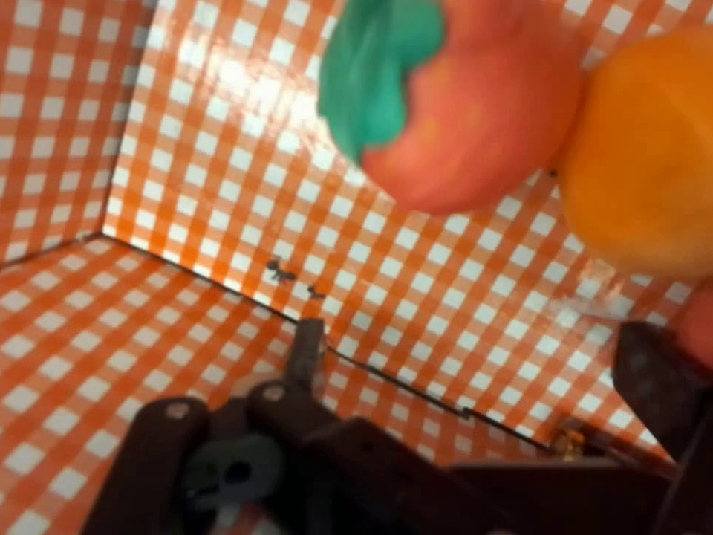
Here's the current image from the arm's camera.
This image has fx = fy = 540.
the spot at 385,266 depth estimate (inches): 7.4
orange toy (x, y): 696,149
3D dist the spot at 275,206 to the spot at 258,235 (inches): 0.5
